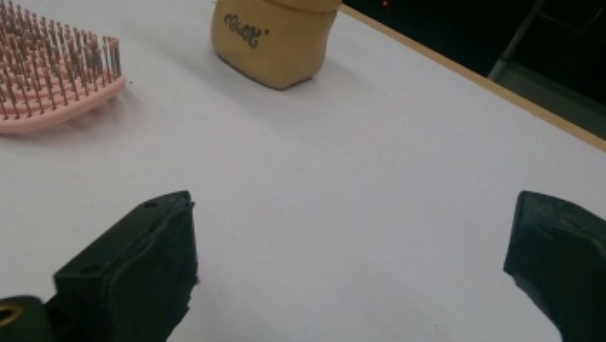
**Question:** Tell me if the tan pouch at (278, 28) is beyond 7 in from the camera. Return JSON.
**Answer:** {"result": true}

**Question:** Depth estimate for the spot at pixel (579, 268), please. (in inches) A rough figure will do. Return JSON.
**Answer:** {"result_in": 3}

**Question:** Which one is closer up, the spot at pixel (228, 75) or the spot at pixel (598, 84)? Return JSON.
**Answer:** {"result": "spot at pixel (228, 75)"}

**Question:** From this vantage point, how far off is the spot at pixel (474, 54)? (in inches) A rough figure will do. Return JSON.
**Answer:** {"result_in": 60}

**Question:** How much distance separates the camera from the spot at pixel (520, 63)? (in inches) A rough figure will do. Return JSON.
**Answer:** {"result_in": 58}

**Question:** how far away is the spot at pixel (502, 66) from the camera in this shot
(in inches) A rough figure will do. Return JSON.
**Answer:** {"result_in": 59}

